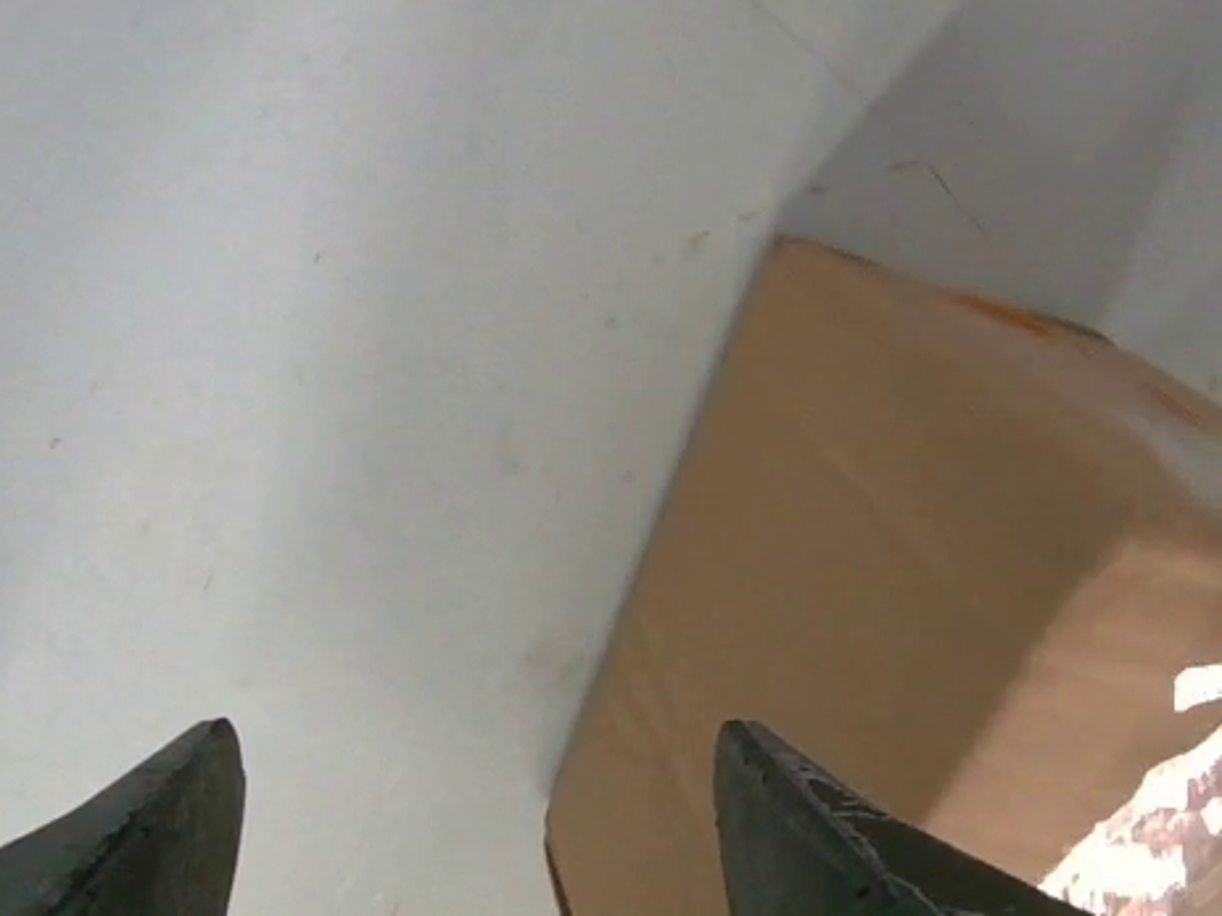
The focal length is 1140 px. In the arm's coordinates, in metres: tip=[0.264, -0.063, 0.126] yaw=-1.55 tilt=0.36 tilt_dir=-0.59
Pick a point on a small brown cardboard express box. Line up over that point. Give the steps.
Small brown cardboard express box: pixel (1120, 648)
Where the gripper would land: (365, 392)
Offset right in the picture ≈ 0.092 m
Offset up in the picture ≈ 0.004 m
Picture right, in the arm's axes = (cos(yaw), sin(yaw)) = (cos(-1.55), sin(-1.55)) = (0.021, -1.000)
Picture up, in the arm's axes = (-sin(yaw), cos(yaw)) = (1.000, 0.021)
Move = offset right · picture right + offset up · picture up = 0.092 · (0.021, -1.000) + 0.004 · (1.000, 0.021) = (0.006, -0.092) m
Goal = tip + move = (0.264, -0.063) + (0.006, -0.092) = (0.270, -0.155) m
Distance to move = √(0.006² + (-0.092)²) = 0.092 m
Lined up to begin with (within 0.02 m)? 0.092 ≥ 0.02, so no
